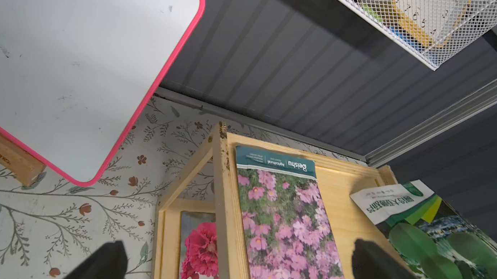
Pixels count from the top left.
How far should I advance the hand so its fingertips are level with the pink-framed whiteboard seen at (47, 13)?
About 0.224 m along the axis.
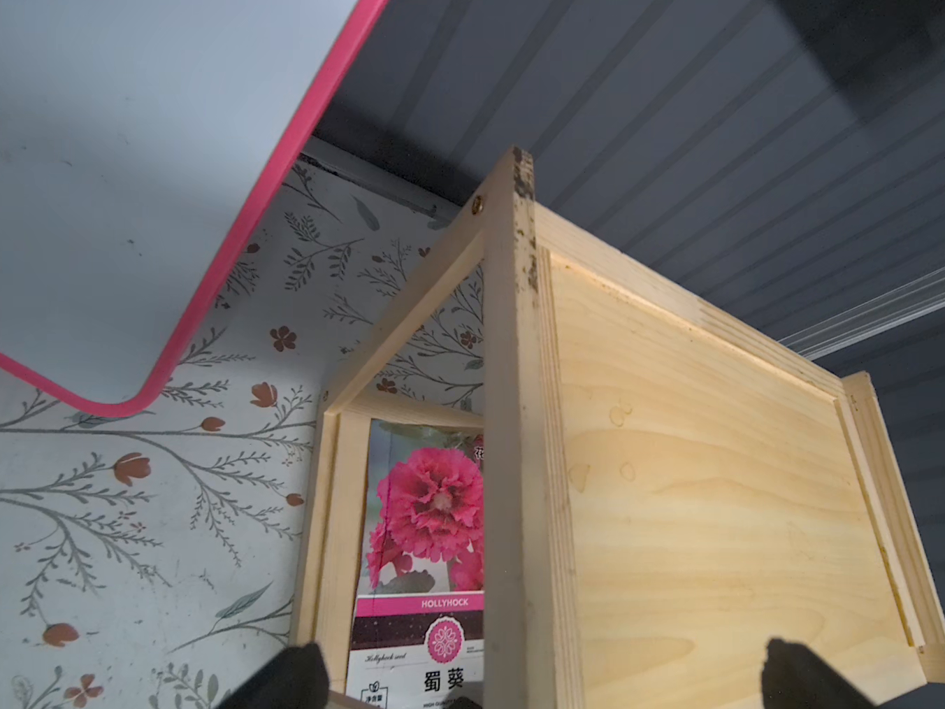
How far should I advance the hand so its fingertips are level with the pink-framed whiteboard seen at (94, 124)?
About 0.116 m along the axis.
